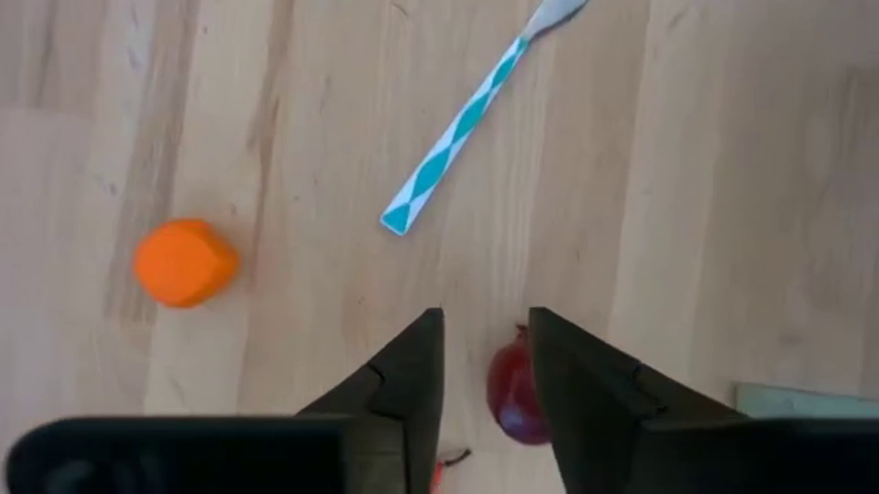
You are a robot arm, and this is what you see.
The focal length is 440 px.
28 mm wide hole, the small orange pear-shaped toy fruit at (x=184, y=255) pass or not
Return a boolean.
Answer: false
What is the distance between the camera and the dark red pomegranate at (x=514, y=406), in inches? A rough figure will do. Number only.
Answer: 8
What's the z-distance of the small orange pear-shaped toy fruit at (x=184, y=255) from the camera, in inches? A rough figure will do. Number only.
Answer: 8
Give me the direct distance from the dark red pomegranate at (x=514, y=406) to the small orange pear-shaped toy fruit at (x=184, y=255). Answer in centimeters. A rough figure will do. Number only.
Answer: 16
